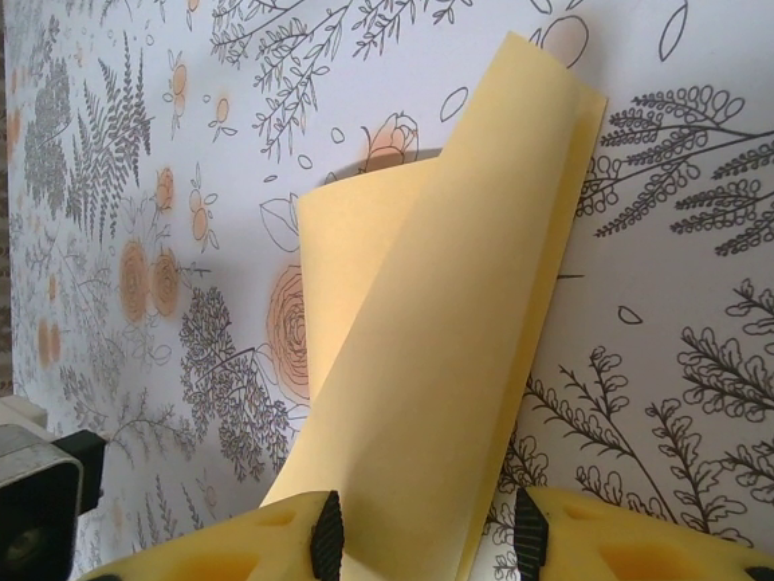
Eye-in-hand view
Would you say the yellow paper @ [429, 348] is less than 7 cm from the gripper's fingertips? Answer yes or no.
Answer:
Yes.
